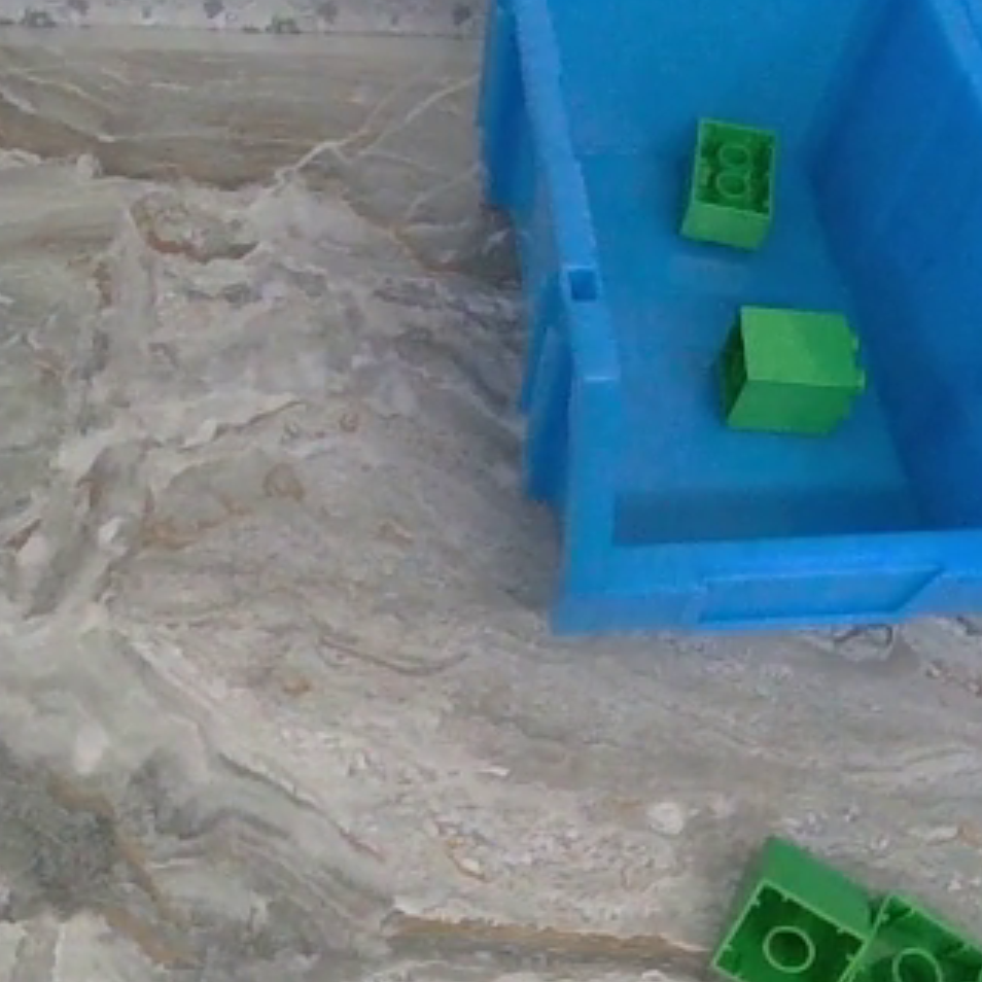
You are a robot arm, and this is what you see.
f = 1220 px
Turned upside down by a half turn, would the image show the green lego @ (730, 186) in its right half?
No.
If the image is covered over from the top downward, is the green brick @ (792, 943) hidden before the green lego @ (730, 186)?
No.
